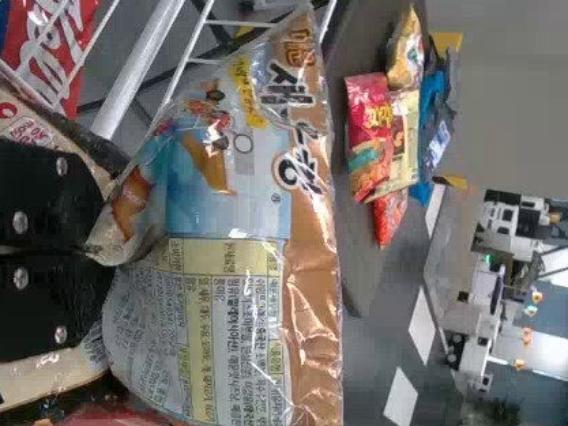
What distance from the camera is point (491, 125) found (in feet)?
5.985

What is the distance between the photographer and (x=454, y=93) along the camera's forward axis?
151.8 cm

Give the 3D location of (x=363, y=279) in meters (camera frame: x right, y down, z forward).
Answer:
(0.201, 0.172, 1.360)

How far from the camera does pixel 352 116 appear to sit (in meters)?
1.024

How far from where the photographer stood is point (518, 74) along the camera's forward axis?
62.07 inches

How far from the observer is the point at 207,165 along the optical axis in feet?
0.497

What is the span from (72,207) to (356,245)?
1.142 meters

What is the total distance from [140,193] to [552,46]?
1607mm

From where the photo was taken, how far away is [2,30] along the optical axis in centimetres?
24.7

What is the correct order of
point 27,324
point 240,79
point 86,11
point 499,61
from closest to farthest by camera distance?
1. point 27,324
2. point 240,79
3. point 86,11
4. point 499,61

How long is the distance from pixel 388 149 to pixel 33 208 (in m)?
1.025

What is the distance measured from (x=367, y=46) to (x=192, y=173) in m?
1.009

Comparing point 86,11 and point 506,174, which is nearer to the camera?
point 86,11

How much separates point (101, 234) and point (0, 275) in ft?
0.116

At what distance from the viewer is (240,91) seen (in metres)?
0.162

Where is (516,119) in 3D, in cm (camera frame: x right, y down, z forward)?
(75.2, -30.3, 173.7)

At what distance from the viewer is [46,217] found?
0.136 m

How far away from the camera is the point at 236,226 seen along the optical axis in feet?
0.488

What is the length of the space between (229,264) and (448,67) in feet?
4.833

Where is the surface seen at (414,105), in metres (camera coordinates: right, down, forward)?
(0.293, -0.240, 1.214)

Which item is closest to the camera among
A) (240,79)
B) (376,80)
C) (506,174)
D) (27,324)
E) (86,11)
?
(27,324)

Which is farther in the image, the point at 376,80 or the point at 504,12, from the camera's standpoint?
the point at 504,12

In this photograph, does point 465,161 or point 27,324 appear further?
point 465,161
